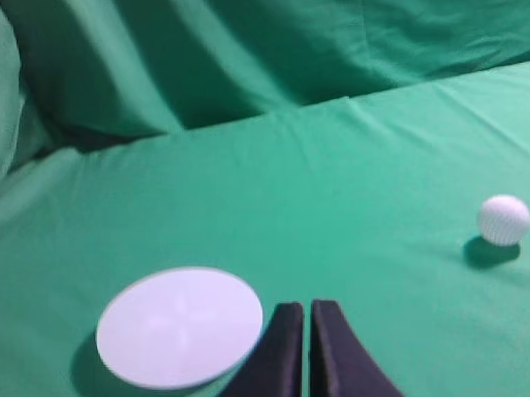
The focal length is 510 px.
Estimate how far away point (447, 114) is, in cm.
65.1
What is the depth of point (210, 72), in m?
0.71
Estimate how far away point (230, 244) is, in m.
0.47
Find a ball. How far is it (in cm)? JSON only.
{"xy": [505, 220], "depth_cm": 39.3}
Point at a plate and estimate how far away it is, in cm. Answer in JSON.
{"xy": [180, 326], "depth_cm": 37.3}
